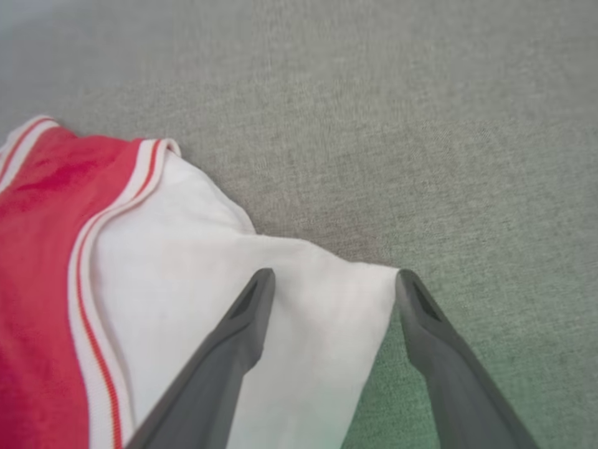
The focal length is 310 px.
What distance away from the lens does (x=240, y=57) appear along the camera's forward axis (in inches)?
6.71

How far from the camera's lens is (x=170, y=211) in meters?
0.132

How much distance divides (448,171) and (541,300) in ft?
0.203

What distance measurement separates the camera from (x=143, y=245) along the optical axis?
0.130m

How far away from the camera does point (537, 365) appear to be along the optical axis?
10.2 cm

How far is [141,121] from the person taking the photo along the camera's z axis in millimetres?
167

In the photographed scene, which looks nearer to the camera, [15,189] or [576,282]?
[576,282]

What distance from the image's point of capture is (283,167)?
0.143 metres

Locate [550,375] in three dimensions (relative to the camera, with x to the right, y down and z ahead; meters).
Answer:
(0.090, 0.054, 0.100)

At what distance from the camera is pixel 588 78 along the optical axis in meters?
0.132

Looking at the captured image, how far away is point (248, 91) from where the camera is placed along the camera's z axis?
160mm

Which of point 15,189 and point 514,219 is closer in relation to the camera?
point 514,219

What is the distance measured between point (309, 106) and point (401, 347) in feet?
0.379

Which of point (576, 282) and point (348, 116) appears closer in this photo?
point (576, 282)

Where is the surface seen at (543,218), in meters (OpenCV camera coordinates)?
(0.099, -0.002, 0.116)

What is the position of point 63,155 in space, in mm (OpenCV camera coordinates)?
(-109, -32, 151)

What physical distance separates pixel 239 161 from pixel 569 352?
15.4 centimetres

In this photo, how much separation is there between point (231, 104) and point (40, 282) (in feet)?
0.374

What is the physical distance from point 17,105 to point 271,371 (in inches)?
8.62

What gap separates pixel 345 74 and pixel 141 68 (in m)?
0.117

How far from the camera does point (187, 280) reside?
0.403 feet
